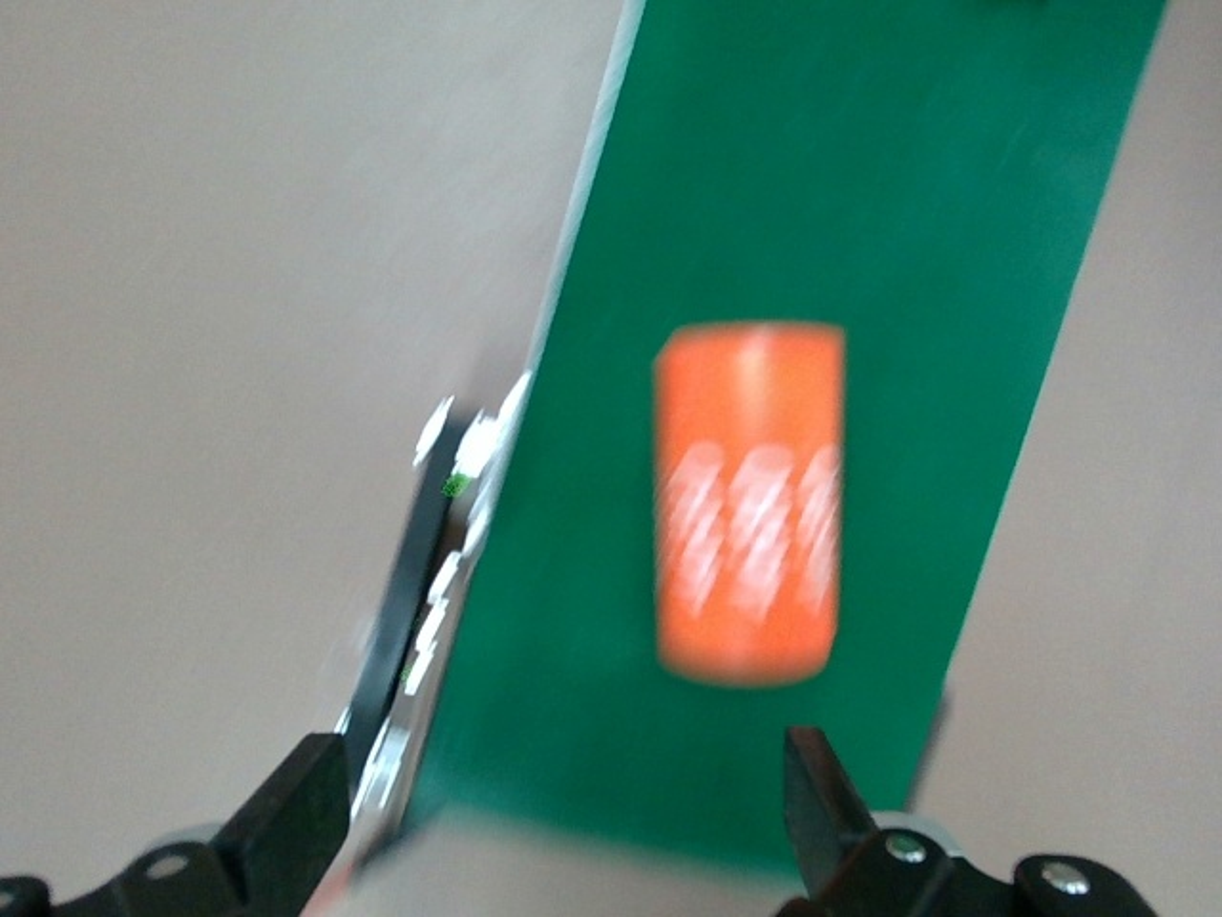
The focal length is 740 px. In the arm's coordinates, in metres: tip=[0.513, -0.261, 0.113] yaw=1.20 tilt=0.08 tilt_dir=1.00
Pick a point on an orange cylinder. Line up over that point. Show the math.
Orange cylinder: pixel (749, 503)
Spot straight below the gripper: (568, 660)
Error right in the picture ~ 0.049 m
Error up in the picture ~ 0.048 m
Picture right, in the arm's axes = (cos(yaw), sin(yaw)) = (cos(1.20), sin(1.20)) = (0.362, 0.932)
Picture up, in the arm's axes = (-sin(yaw), cos(yaw)) = (-0.932, 0.362)
Move = error right * picture right + error up * picture up = 0.049 * (0.362, 0.932) + 0.048 * (-0.932, 0.362) = (-0.027, 0.063) m
New position = tip + move = (0.513, -0.261) + (-0.027, 0.063) = (0.486, -0.198) m
Length of the move = sqrt((-0.027)**2 + 0.063**2) = 0.069 m
Already lined up (within 0.02 m)? 0.069 >= 0.02, so no
